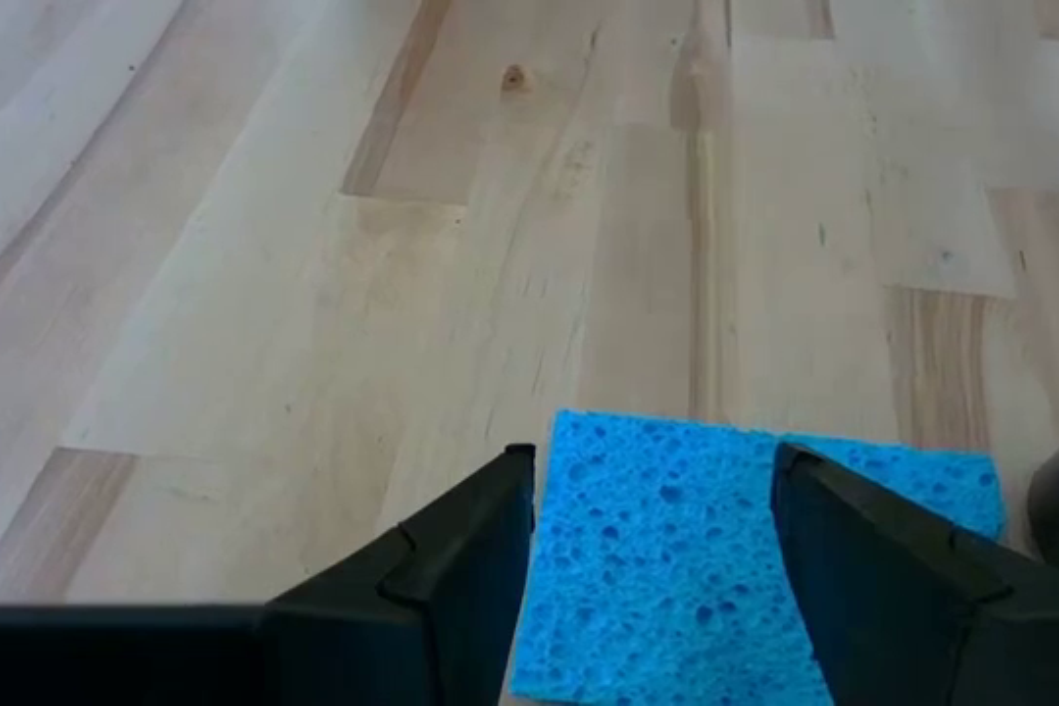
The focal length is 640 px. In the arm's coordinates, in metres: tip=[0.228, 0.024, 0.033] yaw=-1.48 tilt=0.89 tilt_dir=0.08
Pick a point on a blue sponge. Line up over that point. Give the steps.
Blue sponge: at (652, 569)
Spot straight below the gripper: (643, 529)
Offset right in the picture ≈ 0.001 m
Offset up in the picture ≈ -0.009 m
Picture right, in the arm's axes = (cos(yaw), sin(yaw)) = (cos(-1.48), sin(-1.48)) = (0.091, -0.996)
Picture up, in the arm's axes = (-sin(yaw), cos(yaw)) = (0.996, 0.091)
Move = offset right × picture right + offset up × picture up = 0.001 × (0.091, -0.996) + (-0.009) × (0.996, 0.091) = (-0.009, -0.002) m
Goal = tip + move = (0.228, 0.024) + (-0.009, -0.002) = (0.219, 0.022) m
Distance to move = √((-0.009)² + (-0.002)²) = 0.009 m
Lined up before moving (within 0.02 m)? 0.009 < 0.02, so yes
